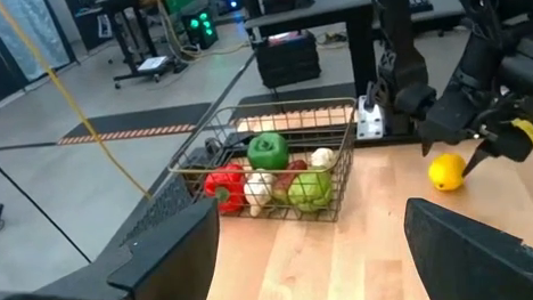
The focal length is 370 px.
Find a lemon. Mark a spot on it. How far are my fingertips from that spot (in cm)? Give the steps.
Where the fingertips would meet: pixel (316, 221), depth ≈ 11.0 cm
Lemon: pixel (447, 165), depth ≈ 57.2 cm
Ahead = object depth - fingertip depth = 57.2 - 11.0 = 46.2 cm
Right of the fingertips ≈ 24.6 cm
Down from the fingertips ≈ -0.5 cm
Distance = sqrt(ahead^2 + right^2 + down^2) = sqrt(46.2^2 + 24.6^2 + (-0.5)^2) = 52.3 cm
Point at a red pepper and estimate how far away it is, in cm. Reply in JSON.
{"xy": [222, 187], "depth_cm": 63.7}
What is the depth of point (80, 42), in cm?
600.6
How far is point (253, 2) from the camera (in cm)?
128.1
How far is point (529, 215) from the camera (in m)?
0.514
